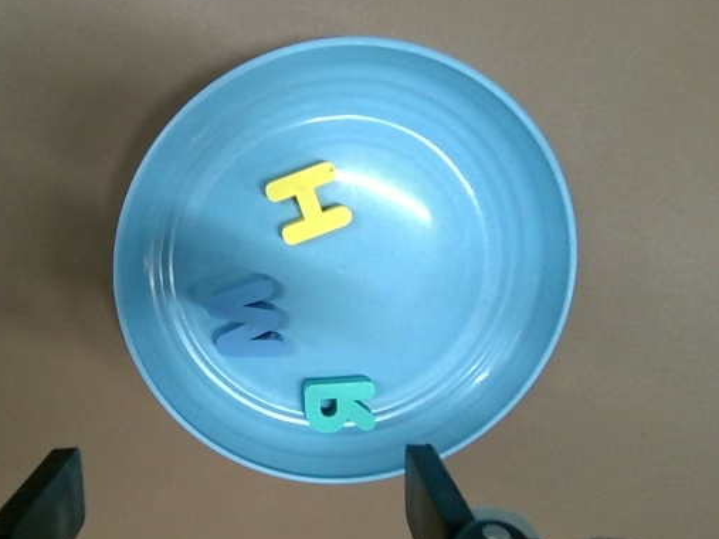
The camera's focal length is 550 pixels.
The true width of the blue plate is one hundred ninety-four millimetres.
Judging by eye, the blue plate is two hundred sixty millimetres from the camera.
